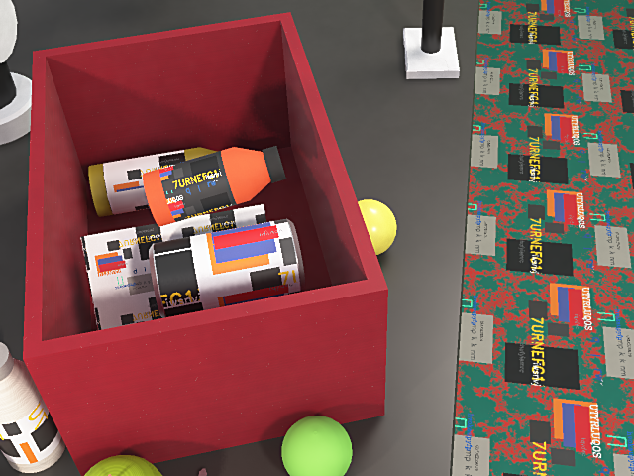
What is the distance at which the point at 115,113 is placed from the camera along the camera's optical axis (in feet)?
2.966

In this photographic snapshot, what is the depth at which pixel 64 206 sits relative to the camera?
0.793m

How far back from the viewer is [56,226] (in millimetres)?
736

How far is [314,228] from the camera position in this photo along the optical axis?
2.937 feet

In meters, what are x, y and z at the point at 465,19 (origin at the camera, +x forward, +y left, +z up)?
(1.158, -0.201, 0.296)

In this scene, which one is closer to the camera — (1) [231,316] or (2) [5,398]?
(1) [231,316]

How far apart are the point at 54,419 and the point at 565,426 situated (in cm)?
123.8

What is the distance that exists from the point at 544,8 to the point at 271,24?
2.011 metres

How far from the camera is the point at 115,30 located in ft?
3.855

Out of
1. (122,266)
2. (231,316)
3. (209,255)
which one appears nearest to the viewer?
(231,316)

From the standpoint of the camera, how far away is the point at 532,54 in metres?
2.501

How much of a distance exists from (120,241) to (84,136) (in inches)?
8.66

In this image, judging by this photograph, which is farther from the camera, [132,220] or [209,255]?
[132,220]

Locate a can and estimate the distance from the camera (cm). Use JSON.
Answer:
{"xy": [226, 268], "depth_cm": 68.8}

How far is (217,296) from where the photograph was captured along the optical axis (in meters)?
0.693

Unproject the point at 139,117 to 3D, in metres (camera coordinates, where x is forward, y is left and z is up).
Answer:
(0.914, 0.190, 0.129)

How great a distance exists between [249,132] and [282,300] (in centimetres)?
38.5

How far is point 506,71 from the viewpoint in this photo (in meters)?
2.447
